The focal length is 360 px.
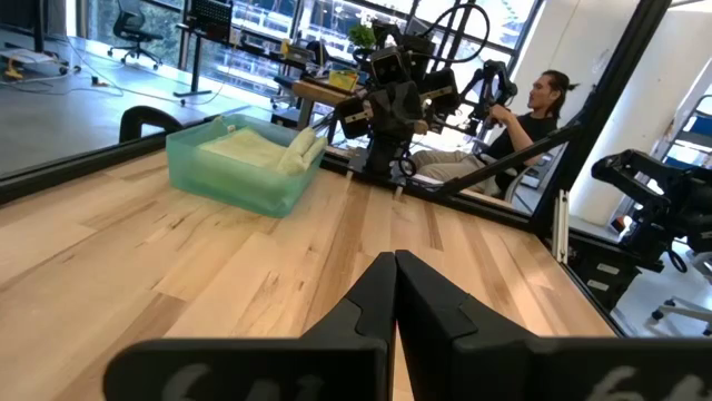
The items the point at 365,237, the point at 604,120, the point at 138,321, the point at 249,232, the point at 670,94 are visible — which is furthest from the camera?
the point at 670,94

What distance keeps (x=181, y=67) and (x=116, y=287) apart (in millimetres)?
4786

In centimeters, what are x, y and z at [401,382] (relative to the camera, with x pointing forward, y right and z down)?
(29.7, 3.5, 14.8)

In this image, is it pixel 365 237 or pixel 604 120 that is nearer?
pixel 365 237

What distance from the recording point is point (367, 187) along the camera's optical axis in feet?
2.344

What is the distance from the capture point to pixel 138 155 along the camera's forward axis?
1.791ft

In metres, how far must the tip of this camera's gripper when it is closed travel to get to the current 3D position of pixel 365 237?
0.410

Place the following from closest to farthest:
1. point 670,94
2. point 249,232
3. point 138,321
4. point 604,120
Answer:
point 138,321 < point 249,232 < point 604,120 < point 670,94

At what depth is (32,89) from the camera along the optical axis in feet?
10.193

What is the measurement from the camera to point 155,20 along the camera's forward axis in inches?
163.23

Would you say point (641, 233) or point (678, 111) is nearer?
point (641, 233)

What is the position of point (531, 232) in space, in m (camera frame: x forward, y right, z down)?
(0.751, 0.360, 0.059)

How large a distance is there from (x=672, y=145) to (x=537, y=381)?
4.536 m

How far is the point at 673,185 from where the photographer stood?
0.722 metres

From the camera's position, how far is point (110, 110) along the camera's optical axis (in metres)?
3.164

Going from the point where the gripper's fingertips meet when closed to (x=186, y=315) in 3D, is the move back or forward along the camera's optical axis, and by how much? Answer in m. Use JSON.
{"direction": "forward", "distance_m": 0.186}

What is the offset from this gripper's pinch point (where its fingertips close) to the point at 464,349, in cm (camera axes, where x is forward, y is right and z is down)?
(-5.5, 0.6, 0.3)

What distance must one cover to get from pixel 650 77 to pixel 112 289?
4.447 metres

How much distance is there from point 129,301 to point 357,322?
0.989 feet

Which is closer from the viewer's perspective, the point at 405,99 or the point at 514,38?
the point at 405,99

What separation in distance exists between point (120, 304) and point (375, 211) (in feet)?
1.324

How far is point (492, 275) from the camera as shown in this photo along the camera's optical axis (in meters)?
0.523

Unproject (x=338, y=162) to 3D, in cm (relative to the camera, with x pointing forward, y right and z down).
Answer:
(76.0, -4.3, -8.8)

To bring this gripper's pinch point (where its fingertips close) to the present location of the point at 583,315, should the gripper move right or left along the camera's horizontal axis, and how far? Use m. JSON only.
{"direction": "right", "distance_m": 0.298}

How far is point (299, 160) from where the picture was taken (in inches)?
19.42

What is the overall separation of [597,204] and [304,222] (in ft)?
13.862

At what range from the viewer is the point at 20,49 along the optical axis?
343.2 centimetres
